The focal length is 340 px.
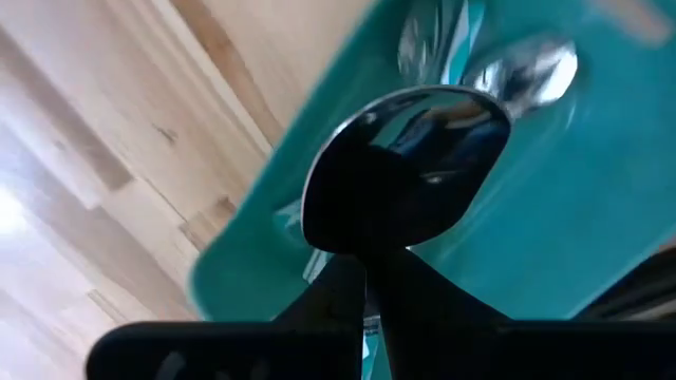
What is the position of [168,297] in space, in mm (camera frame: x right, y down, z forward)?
(-125, 76, 247)

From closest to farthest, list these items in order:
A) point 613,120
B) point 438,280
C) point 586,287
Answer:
1. point 438,280
2. point 586,287
3. point 613,120

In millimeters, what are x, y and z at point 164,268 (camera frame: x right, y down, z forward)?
(-123, 53, 239)

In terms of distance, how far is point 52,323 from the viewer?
10.35 inches

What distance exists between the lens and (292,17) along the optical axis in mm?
176

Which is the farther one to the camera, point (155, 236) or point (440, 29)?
point (155, 236)

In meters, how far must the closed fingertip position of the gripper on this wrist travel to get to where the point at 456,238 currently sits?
0.121

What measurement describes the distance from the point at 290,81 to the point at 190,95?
0.192 ft

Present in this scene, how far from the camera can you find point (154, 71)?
19.0 centimetres

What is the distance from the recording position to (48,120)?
0.669 ft

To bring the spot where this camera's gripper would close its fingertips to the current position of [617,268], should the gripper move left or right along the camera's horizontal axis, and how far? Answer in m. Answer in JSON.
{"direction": "right", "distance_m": 0.105}

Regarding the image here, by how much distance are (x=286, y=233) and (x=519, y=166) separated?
145mm

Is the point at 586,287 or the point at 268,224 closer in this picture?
the point at 586,287

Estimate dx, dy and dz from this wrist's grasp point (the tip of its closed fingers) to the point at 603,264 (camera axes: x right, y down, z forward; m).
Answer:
(0.104, 0.012, 0.037)

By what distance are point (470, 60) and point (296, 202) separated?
4.88 inches

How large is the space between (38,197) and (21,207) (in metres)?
0.016

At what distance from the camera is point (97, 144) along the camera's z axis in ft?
0.681

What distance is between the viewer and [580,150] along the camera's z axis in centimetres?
17.8

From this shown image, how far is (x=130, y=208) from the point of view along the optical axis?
0.223 meters

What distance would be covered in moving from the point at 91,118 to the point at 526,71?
0.243 m

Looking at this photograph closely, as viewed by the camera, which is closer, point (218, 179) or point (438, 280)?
point (438, 280)

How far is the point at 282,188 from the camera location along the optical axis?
0.686 feet

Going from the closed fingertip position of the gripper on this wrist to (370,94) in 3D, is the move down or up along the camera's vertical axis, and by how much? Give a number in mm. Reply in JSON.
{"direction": "up", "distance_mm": 72}

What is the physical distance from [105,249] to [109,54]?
0.130m

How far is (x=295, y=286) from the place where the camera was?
0.750ft

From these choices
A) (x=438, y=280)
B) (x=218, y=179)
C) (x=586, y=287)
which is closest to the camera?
(x=438, y=280)

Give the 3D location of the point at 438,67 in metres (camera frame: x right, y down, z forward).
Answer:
(0.049, -0.063, 0.171)
